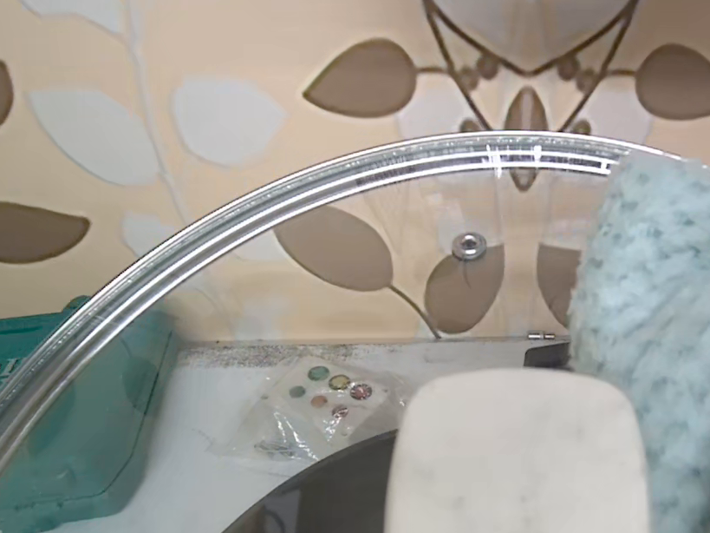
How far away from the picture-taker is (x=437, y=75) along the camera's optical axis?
0.46m

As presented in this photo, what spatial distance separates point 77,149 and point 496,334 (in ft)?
1.21

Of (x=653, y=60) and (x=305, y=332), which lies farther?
(x=305, y=332)

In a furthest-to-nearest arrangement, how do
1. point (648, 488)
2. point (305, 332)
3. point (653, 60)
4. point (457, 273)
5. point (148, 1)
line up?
point (305, 332) > point (457, 273) > point (148, 1) > point (653, 60) > point (648, 488)

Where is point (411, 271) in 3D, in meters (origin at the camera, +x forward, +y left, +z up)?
(0.544, -0.055, -0.005)

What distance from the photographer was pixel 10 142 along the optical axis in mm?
554

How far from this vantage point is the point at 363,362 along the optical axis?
54.3cm

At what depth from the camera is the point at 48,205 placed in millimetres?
577

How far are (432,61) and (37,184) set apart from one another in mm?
332

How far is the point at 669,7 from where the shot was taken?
40.7cm

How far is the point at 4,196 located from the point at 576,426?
58.4cm

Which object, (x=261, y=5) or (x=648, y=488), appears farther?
(x=261, y=5)

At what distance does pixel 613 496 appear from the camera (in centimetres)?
7.8

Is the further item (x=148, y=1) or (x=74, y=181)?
(x=74, y=181)

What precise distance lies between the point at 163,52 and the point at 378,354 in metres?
0.27

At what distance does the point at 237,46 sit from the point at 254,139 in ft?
0.20

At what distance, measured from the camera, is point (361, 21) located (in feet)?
1.50

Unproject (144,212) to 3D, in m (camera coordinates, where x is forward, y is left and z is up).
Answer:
(0.565, 0.164, 0.037)

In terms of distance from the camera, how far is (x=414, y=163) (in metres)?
0.23

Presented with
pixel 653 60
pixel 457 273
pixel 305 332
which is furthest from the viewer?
pixel 305 332

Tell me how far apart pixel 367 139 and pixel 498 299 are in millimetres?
178

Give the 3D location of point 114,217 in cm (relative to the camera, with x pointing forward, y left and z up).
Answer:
(57.2, 18.8, 3.2)

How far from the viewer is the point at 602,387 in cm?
8.9
